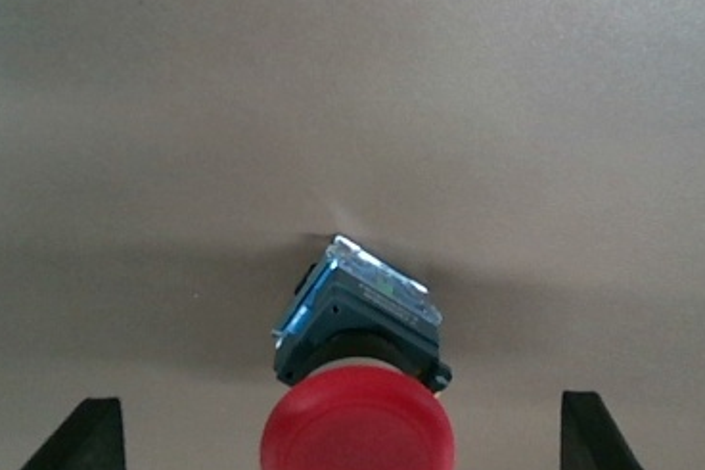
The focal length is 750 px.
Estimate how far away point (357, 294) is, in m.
0.187
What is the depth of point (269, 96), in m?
0.204
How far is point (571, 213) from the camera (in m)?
0.215
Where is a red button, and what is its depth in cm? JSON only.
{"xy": [359, 440], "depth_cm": 14.2}
